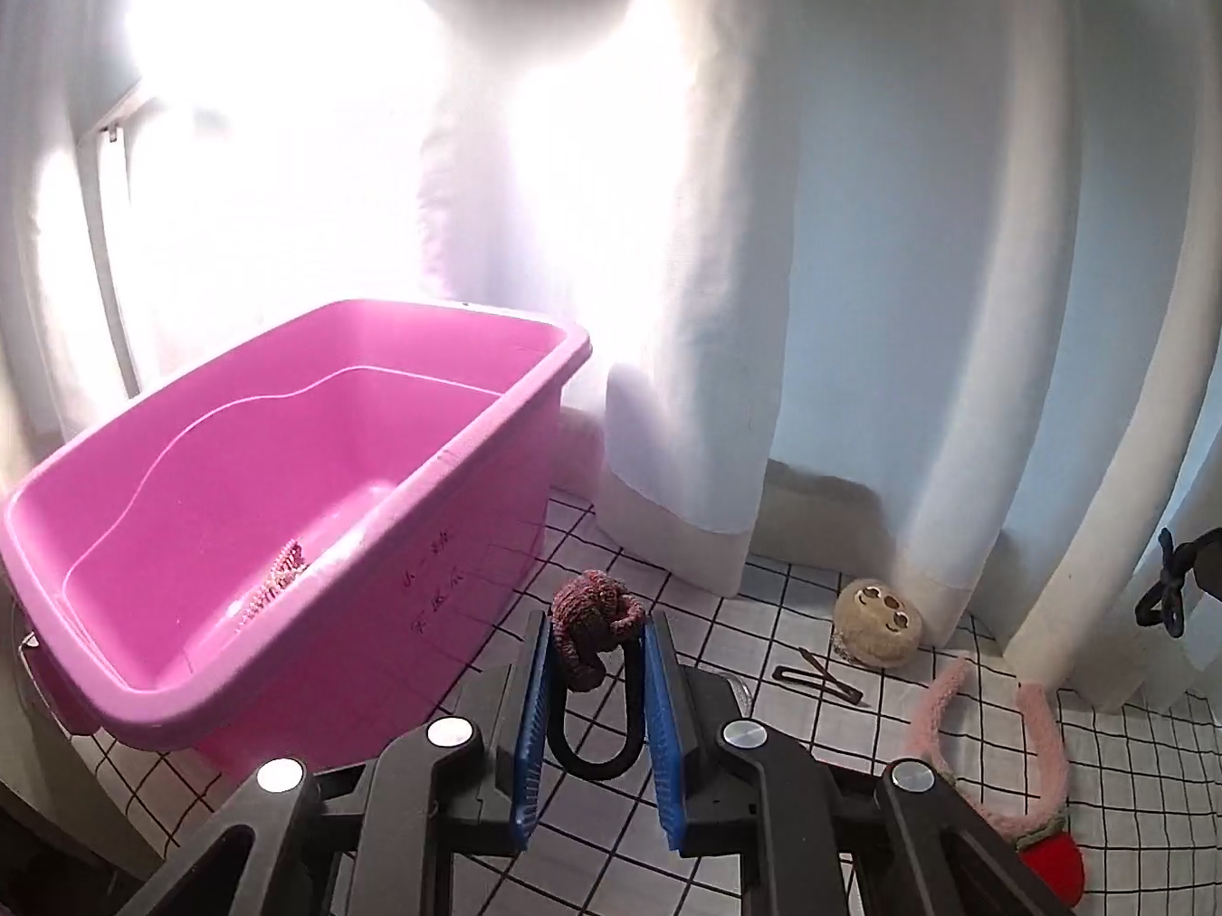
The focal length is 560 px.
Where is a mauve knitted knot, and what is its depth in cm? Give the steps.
Location: (594, 611)
Opposite edges: (561, 662), (619, 582)
Apparent size = √((619 - 561)² + (662 - 582)²) = 99 px
Physical size ≈ 2.2 cm
Distance from the camera = focal length · physical size / apparent size = 560 · 2.2 / 99 = 12.4 cm
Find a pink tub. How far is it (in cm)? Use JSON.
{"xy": [382, 435], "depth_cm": 49.1}
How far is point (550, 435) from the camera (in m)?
0.376
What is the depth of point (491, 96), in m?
0.344
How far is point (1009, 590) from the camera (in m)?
0.379
